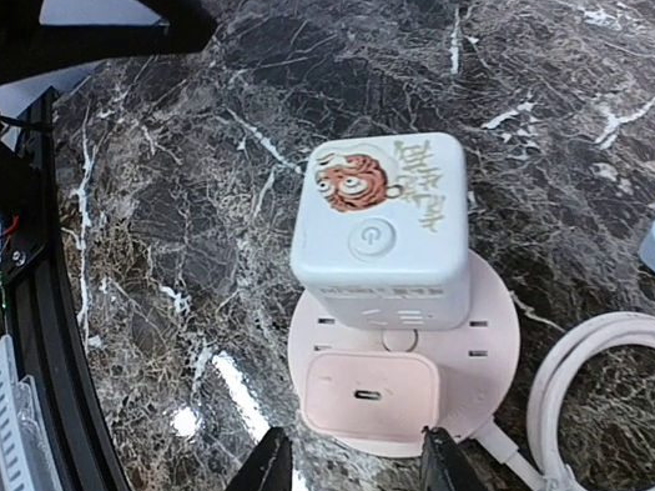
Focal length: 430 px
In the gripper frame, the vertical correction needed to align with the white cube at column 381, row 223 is 33 mm up.
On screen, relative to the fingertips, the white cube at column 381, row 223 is higher.
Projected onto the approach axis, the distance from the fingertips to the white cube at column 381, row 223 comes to 57 mm.
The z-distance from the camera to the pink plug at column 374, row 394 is 123 mm.
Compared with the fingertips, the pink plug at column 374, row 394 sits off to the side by 5 mm to the right.
